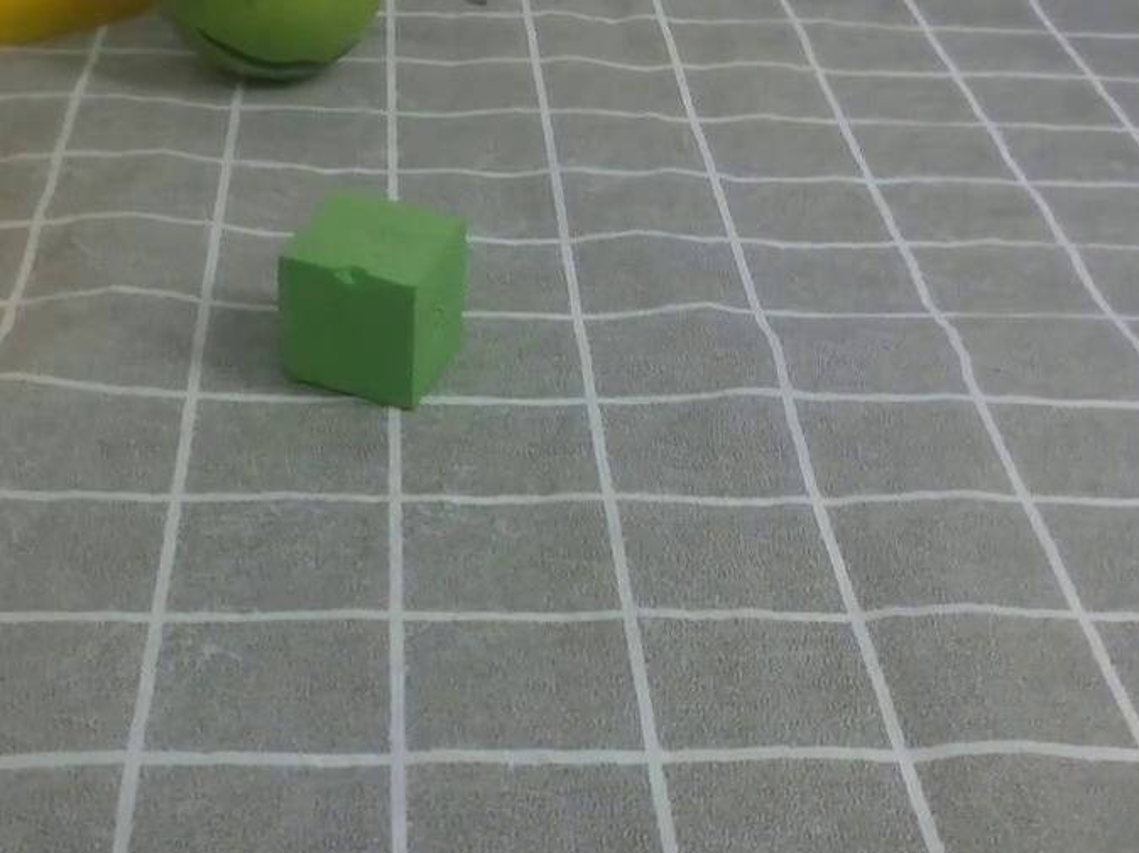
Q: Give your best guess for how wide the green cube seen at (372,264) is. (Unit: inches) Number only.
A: 2
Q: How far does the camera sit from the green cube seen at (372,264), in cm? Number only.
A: 35
